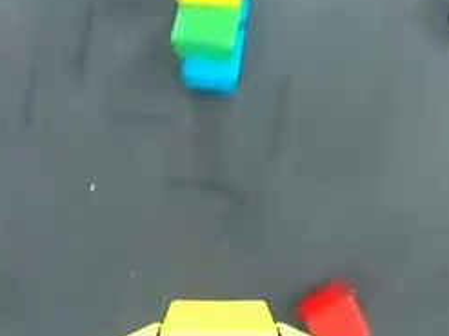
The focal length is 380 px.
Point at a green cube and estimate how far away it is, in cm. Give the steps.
Pixel: (202, 29)
Edge pixels: (173, 30), (237, 32)
Apparent size = sqrt((237 - 173)**2 + (32 - 30)**2) = 64 px
Physical size ~ 3.0 cm
Distance = focal length * physical size / apparent size = 380 * 3.0 / 64 = 17.8 cm
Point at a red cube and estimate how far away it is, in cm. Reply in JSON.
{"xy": [331, 313], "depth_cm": 20.2}
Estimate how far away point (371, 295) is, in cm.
23.0
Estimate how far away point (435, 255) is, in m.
0.228
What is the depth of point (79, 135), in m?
0.231
